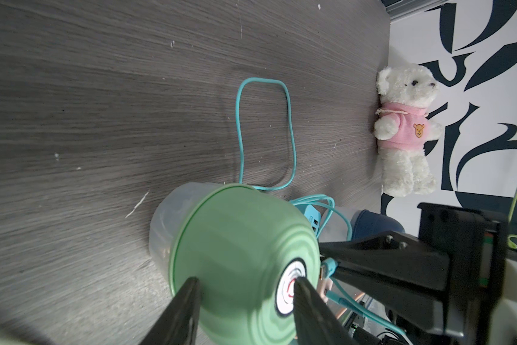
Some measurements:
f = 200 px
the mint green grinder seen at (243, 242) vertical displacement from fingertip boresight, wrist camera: 2.5 cm up
